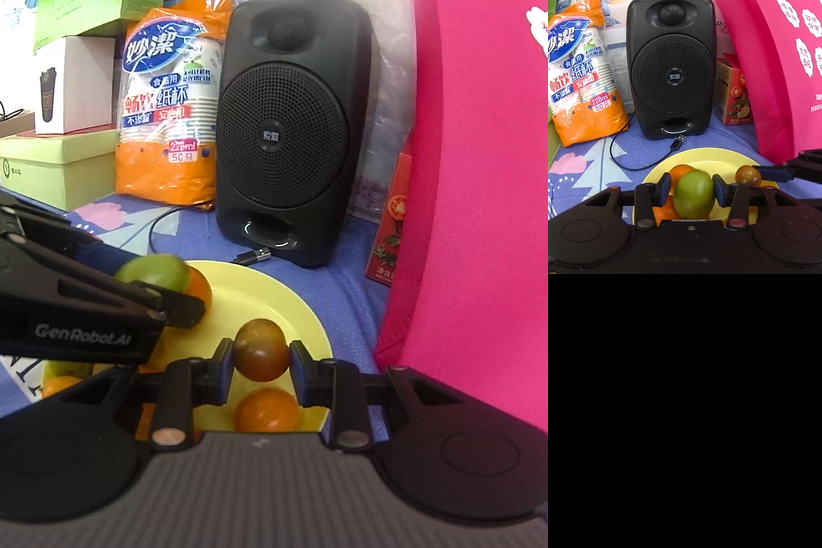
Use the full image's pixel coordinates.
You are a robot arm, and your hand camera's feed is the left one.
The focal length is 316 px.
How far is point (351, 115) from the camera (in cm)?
23.5
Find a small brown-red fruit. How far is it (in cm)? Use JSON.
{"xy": [261, 355], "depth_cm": 12.5}
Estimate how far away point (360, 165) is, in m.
0.328
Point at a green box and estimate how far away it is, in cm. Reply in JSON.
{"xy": [55, 168], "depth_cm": 34.9}
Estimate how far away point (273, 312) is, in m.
0.242
